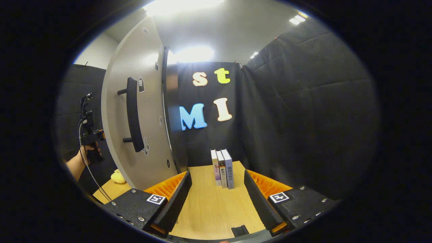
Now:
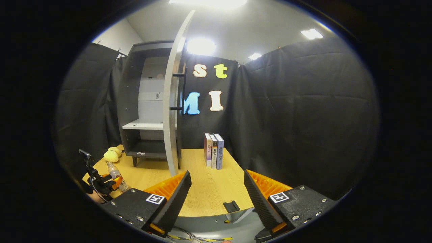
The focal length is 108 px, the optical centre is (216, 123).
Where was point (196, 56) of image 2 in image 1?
[192, 64]
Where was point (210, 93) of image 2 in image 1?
[215, 102]
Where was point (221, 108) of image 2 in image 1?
[230, 116]
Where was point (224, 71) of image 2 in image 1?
[226, 75]
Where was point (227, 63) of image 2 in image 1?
[227, 66]
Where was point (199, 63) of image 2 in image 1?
[198, 71]
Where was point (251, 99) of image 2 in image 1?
[261, 100]
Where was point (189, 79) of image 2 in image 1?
[189, 90]
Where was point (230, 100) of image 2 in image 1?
[238, 106]
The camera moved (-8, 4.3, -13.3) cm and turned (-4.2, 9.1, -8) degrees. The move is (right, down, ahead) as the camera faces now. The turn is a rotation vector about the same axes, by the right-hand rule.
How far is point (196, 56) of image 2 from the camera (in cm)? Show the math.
In image 1: (192, 64)
Lens distortion: too large to triangulate
Estimated depth ≈ 126.5 cm
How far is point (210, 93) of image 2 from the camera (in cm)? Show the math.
In image 1: (215, 102)
Lens distortion: too large to triangulate
Estimated depth ≈ 132.5 cm
